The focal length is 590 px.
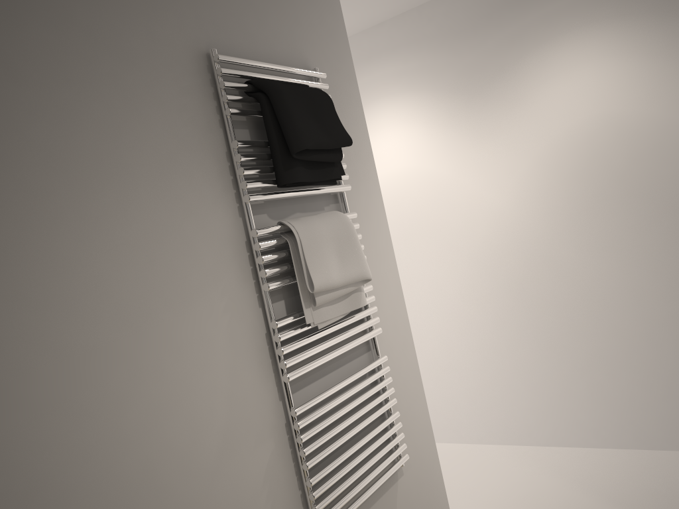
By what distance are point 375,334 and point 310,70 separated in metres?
0.83

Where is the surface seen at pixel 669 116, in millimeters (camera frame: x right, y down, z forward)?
(1512, -545, 2694)

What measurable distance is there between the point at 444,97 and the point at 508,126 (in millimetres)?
403

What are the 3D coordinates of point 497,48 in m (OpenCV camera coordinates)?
(0.83, -0.98, 3.09)

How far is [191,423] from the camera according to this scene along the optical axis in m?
1.26

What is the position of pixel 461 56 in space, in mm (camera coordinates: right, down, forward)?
(666, -972, 3200)

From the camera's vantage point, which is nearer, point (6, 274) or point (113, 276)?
point (6, 274)

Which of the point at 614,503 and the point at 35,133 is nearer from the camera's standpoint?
the point at 35,133

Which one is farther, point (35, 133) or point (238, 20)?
point (238, 20)

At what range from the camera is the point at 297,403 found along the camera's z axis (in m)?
1.55

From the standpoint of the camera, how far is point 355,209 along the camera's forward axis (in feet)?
6.35

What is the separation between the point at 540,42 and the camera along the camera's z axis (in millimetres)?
2966

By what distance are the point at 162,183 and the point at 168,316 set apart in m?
0.30

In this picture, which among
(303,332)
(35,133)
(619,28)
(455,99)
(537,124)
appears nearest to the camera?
(35,133)

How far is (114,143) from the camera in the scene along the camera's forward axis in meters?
1.23

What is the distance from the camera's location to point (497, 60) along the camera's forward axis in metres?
3.09

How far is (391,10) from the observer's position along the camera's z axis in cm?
328

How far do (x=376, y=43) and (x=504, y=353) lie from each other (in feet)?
6.36

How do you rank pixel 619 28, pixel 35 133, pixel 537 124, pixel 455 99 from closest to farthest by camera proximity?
pixel 35 133 → pixel 619 28 → pixel 537 124 → pixel 455 99

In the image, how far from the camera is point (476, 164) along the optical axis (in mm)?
3230

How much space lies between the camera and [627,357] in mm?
2922

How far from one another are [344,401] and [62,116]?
3.50 feet

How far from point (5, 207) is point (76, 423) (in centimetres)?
40
